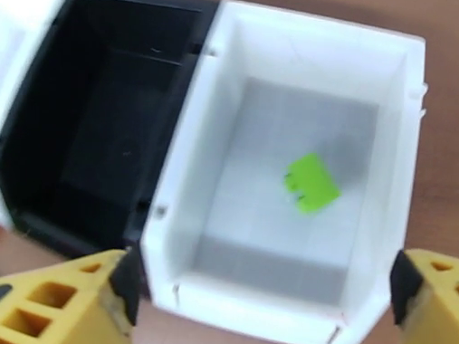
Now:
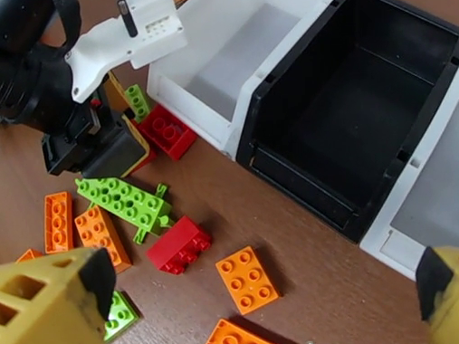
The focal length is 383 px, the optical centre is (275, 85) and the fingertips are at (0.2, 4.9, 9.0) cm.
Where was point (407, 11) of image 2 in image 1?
[137, 0]
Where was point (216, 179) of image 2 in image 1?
[18, 248]
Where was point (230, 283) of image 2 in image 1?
out of view
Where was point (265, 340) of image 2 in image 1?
out of view
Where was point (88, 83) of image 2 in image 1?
out of view
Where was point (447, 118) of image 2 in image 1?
[196, 133]
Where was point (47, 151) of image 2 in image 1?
out of view
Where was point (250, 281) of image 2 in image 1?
out of view
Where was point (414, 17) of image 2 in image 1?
[147, 5]
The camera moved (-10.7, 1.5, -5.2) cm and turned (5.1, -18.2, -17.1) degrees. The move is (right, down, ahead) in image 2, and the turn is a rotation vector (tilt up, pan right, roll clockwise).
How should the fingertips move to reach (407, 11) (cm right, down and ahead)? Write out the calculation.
In image 1: (137, 0)
Lens distortion: too large to triangulate
Depth ≈ 29.8 cm
Right of the camera ≈ 11.0 cm
Down from the camera ≈ -6.1 cm
From the fingertips = (right, down, depth) − fingertips = (11.0, -6.1, 29.8) − (0.2, 4.9, 9.0) = (10.8, -11.0, 20.8) cm
Between the fingers? no
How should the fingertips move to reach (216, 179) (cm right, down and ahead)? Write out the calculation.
In image 1: (18, 248)
Lens distortion: too large to triangulate
Depth ≈ 33.2 cm
Right of the camera ≈ -5.2 cm
Down from the camera ≈ 8.4 cm
From the fingertips = (right, down, depth) − fingertips = (-5.2, 8.4, 33.2) − (0.2, 4.9, 9.0) = (-5.4, 3.5, 24.2) cm
Between the fingers? no
